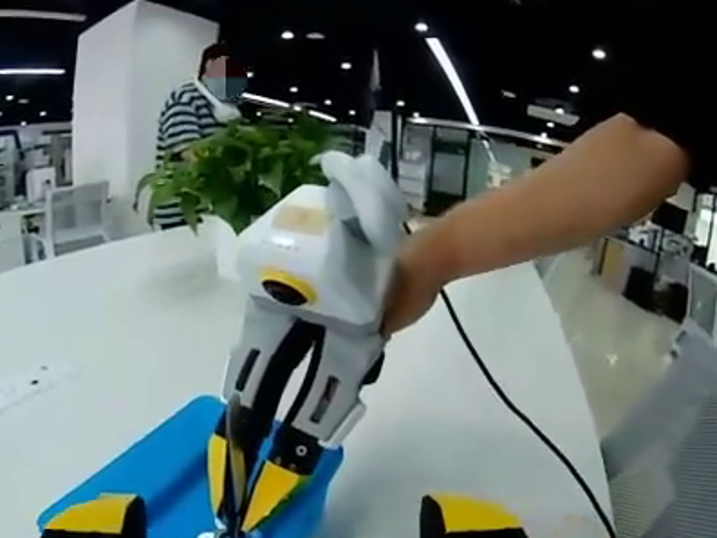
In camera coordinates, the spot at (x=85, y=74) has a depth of 2.591 meters.
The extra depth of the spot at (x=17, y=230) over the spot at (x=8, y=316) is 1.268 meters.
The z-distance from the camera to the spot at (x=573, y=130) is 5.311 meters.
